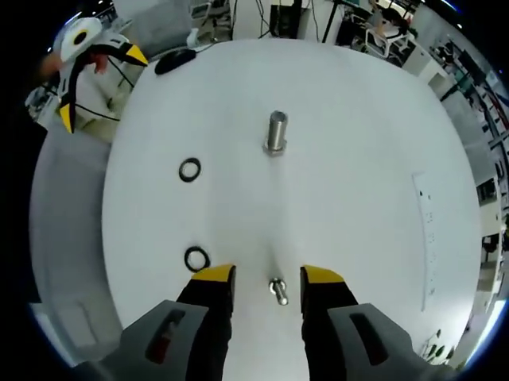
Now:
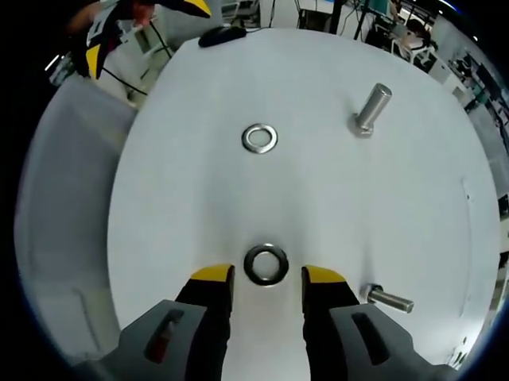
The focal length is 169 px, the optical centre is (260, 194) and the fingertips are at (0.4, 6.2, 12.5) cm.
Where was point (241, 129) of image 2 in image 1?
[178, 165]
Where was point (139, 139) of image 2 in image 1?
[115, 173]
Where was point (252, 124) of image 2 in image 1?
[185, 159]
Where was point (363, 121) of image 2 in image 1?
[273, 143]
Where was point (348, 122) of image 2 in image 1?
[262, 144]
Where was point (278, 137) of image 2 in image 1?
[203, 167]
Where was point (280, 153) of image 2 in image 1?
[204, 180]
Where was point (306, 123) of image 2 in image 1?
[226, 151]
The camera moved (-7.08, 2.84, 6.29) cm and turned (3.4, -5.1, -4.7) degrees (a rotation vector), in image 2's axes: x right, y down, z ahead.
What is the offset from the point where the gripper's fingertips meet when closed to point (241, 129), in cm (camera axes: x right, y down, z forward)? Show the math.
Same point in image 1: (178, 165)
Lens distortion: too large to triangulate
Depth by eye ≈ 16.4 cm
Right of the camera ≈ -2.0 cm
Down from the camera ≈ -6.6 cm
Offset = (right, down, depth) - fingertips = (-2.0, -6.6, 16.4) - (0.4, 6.2, 12.5) = (-2.4, -12.8, 3.9) cm
Would the fingertips close on that exact spot? no
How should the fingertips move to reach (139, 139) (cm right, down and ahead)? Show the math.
Same point in image 1: (115, 173)
Lens distortion: large, but it has little effect on this depth
Without the rotation = (115, 173) rotated by (-3.4, 5.1, 4.7) degrees = (142, 174)
Parallax in y = 174 - 139 = 35 px
Pixels from centre = 174 - 194 = -20 px
Depth = (focal length × move down - pixels from centre × move ahead) / parallax = (169 × 2.84 - (-20) × 6.29) / 35 = (479.96 - (-125.8)) / 35 = 605.76 / 35 = 17.3 cm
Right of the camera ≈ -16.0 cm
Down from the camera ≈ -7.3 cm
Offset = (right, down, depth) - fingertips = (-16.0, -7.3, 17.3) - (0.4, 6.2, 12.5) = (-16.4, -13.5, 4.8) cm
Would the fingertips close on that exact spot? no
